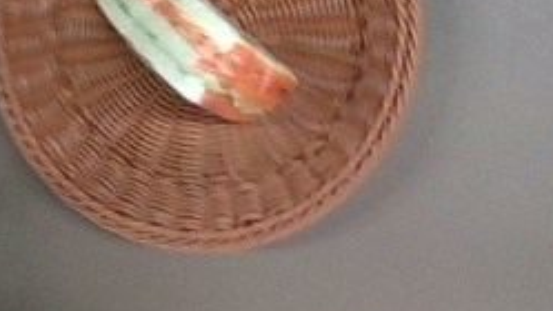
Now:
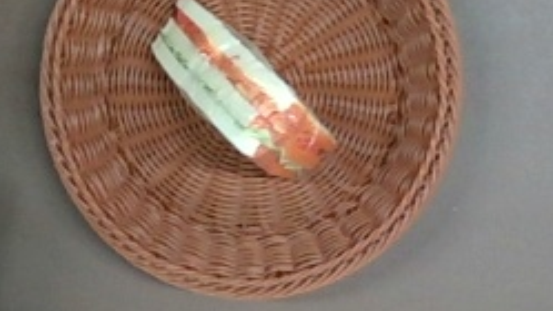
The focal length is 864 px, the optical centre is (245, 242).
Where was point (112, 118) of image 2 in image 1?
[64, 76]
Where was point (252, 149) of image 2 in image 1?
[197, 95]
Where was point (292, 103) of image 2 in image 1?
[234, 42]
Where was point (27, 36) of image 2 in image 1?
out of view
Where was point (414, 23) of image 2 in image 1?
out of view
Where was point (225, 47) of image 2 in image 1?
out of view
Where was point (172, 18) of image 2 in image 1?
out of view
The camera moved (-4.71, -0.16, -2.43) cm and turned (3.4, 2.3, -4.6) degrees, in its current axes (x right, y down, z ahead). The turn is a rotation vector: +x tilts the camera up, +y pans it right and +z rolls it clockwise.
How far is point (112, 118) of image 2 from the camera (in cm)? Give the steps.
In image 1: (64, 76)
Lens distortion: small
With the camera's turn undone = (64, 76) rotated by (-3.4, -2.3, 4.6) degrees = (41, 112)
Shift in x = 41 - 112 = -71 px
Pixels from centre = 41 - 245 = -204 px
Depth = (focal length * move right - pixels from centre * move ahead) / shift = (864 * (-4.71) - (-204) * (-2.43)) / (-71) = (-4069.44 - 495.72) / (-71) = -4565.16 / (-71) = 64.3 cm
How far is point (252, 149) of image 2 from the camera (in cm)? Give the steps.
In image 1: (197, 95)
Lens distortion: small
With the camera's turn undone = (197, 95) rotated by (-3.4, -2.3, 4.6) degrees = (173, 142)
Shift in x = 173 - 252 = -79 px
Pixels from centre = 173 - 245 = -72 px
Depth = (focal length * move right - pixels from centre * move ahead) / shift = (864 * (-4.71) - (-72) * (-2.43)) / (-79) = (-4069.44 - 174.96) / (-79) = -4244.4 / (-79) = 53.7 cm
